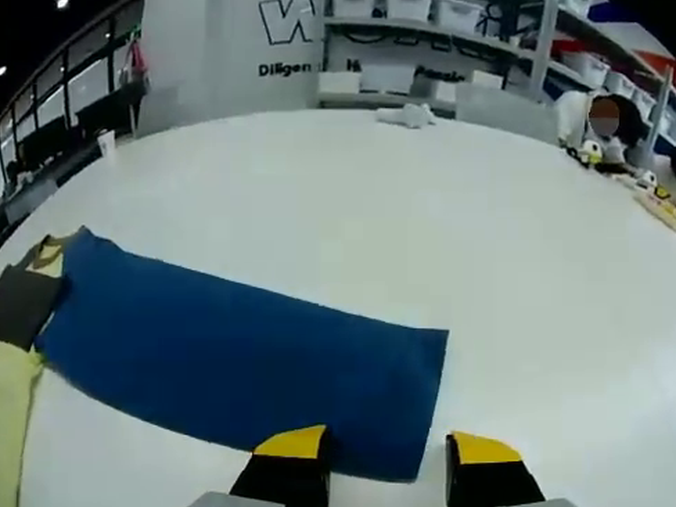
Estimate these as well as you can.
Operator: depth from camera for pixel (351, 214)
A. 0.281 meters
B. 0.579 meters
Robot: A.
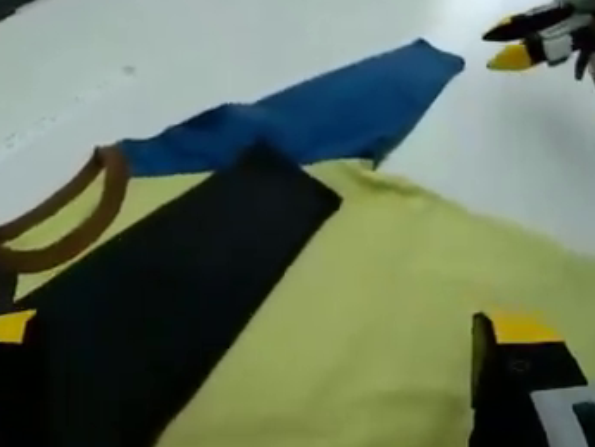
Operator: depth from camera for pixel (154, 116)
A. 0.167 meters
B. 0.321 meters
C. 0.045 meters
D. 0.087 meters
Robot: B.
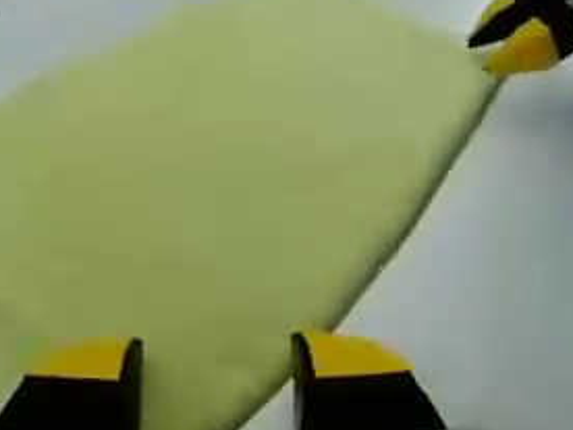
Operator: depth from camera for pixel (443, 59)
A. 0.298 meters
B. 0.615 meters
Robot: A.
